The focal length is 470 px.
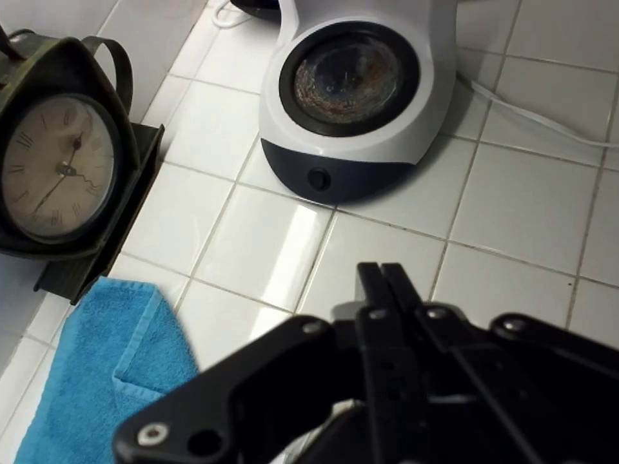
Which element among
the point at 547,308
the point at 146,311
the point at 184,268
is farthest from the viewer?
the point at 184,268

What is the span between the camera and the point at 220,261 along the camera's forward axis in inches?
18.69

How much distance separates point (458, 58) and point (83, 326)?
48.2 centimetres

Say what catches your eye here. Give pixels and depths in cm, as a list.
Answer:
- blue towel (103, 374): 44.6 cm

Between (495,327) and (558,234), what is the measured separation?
357 millimetres

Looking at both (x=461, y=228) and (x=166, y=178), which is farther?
(x=166, y=178)

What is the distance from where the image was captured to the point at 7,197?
0.366 metres

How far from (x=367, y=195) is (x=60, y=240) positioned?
287 millimetres

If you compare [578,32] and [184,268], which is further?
[578,32]

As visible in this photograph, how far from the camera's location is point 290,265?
1.511 feet

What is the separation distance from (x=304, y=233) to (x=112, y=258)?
0.673 feet

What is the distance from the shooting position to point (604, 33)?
0.508 m

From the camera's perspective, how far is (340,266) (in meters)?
0.451

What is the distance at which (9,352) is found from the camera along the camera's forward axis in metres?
0.470

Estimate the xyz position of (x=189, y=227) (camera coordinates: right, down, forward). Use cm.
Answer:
(-12.7, -0.4, 49.5)

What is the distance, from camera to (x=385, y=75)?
0.463m

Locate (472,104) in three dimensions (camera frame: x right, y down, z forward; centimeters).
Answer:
(16.9, -13.3, 49.7)

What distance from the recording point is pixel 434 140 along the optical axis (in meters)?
0.488
